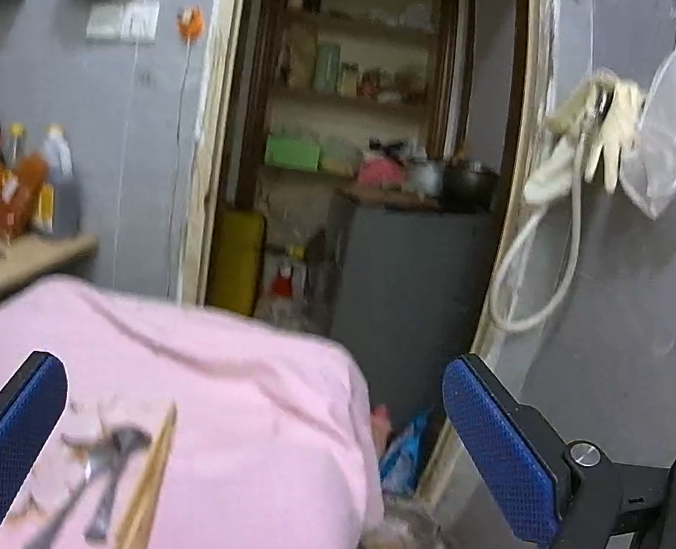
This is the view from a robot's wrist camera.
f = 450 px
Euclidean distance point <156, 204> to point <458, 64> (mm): 1630
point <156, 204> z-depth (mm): 914
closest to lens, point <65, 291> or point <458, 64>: point <65, 291>
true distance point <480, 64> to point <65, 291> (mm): 1774
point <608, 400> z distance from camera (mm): 692
